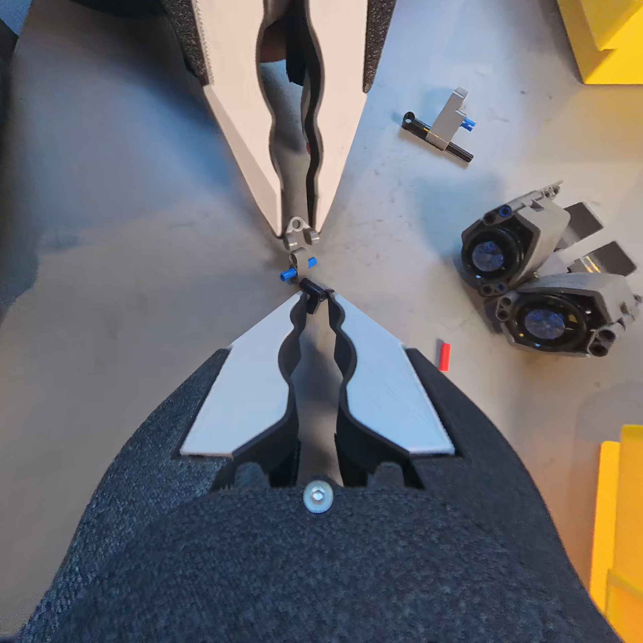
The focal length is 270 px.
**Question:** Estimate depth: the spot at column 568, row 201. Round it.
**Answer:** 0.18 m

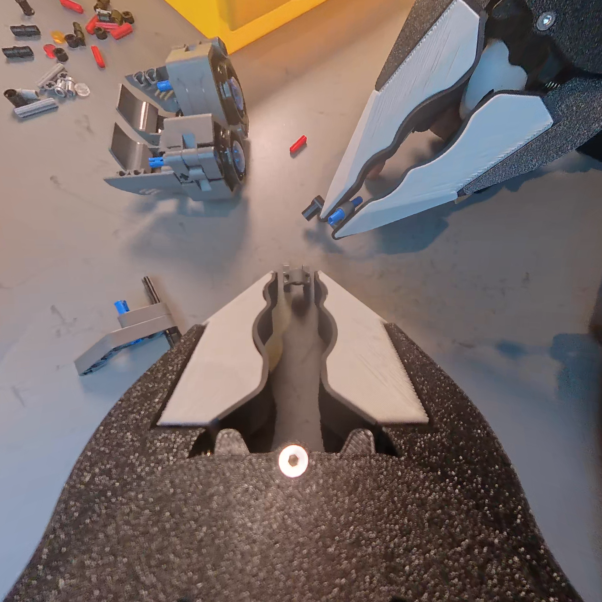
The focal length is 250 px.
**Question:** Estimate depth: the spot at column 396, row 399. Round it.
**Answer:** 0.07 m

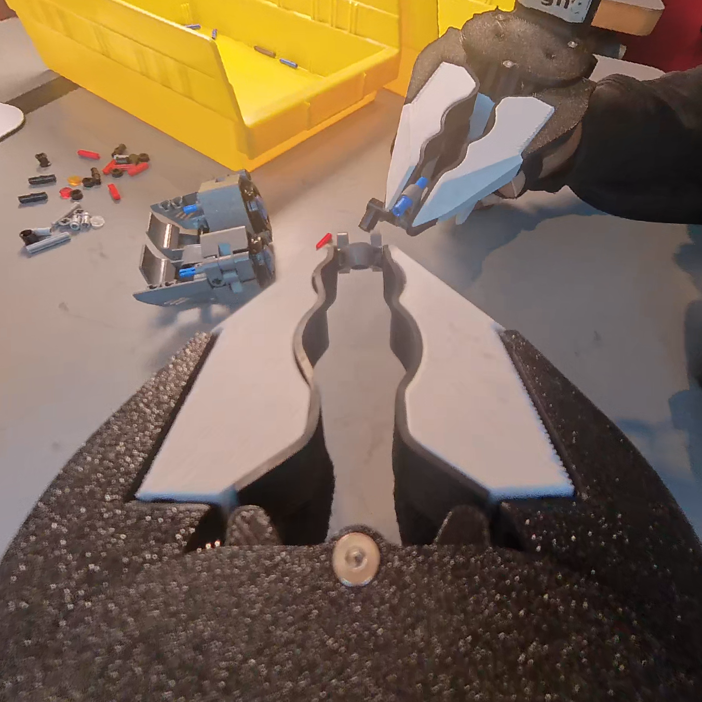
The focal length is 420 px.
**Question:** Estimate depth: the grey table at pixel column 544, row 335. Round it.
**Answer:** 0.25 m

